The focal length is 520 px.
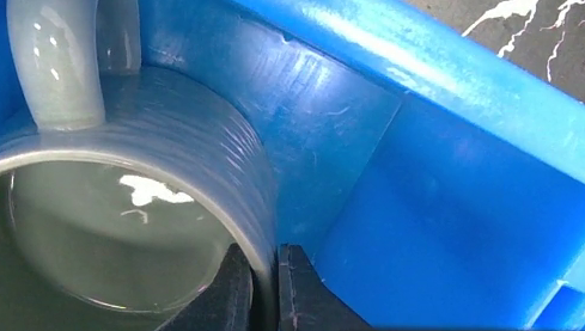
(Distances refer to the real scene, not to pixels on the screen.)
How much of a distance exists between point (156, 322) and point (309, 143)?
86 millimetres

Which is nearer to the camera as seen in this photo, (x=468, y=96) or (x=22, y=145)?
(x=468, y=96)

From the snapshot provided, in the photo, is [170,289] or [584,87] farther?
[584,87]

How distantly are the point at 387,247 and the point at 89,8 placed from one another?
0.368ft

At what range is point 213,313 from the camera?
0.290 ft

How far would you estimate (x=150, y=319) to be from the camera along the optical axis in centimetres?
16.4

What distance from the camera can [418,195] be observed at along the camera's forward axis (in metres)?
0.164

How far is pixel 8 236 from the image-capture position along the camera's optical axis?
0.488 ft

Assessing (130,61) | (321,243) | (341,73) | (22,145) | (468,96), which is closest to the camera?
(468,96)

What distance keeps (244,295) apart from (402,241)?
0.076 metres

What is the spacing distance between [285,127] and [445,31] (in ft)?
0.385

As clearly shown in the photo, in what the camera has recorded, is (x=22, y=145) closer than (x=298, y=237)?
Yes

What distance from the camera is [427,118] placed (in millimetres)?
176

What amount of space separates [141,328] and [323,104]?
102 mm

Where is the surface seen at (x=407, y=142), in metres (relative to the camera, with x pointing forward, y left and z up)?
(0.183, -0.040, 0.008)

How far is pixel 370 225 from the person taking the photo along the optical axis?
186mm

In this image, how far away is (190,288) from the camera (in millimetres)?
164

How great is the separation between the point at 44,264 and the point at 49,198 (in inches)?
0.85

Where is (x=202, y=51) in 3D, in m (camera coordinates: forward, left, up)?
(0.186, 0.032, 0.040)

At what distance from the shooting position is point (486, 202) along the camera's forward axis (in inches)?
5.20

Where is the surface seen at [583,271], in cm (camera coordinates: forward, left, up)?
(10.3, -5.7, -2.1)

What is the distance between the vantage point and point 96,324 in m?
0.158

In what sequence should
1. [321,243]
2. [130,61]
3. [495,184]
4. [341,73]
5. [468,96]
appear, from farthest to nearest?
[321,243] → [341,73] → [130,61] → [495,184] → [468,96]
